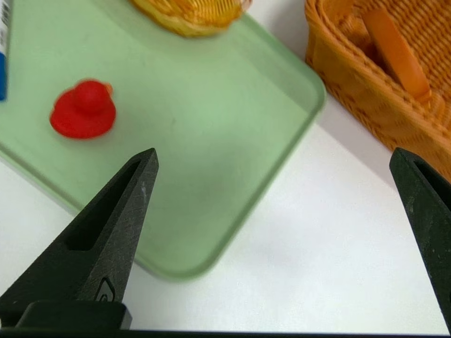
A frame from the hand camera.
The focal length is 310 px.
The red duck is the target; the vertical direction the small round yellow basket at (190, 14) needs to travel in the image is down.
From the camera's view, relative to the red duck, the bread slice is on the right.
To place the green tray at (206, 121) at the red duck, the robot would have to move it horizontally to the left in the image.
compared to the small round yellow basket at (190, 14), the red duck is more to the left in this shot.
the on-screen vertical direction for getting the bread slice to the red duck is down
